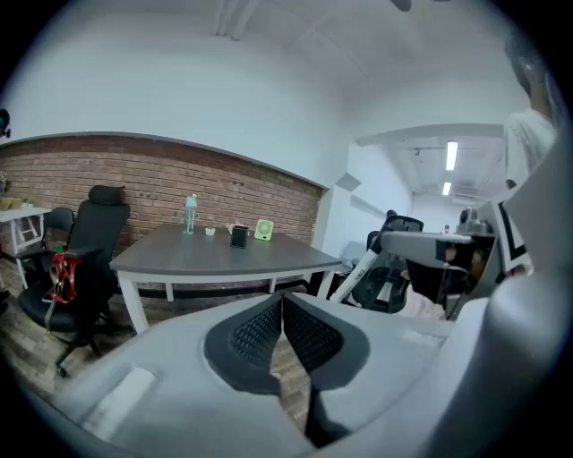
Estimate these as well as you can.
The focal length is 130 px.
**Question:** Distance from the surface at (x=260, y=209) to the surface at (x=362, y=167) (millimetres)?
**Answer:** around 1482 millimetres

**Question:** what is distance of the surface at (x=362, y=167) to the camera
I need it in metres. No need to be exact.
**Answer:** around 1.62 metres

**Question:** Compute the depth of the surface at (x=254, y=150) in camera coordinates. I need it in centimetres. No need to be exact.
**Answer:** around 109 centimetres

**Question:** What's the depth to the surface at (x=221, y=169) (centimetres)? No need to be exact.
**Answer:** around 110 centimetres

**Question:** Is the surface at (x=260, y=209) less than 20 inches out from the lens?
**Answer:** no

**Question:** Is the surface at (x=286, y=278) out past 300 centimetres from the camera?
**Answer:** no

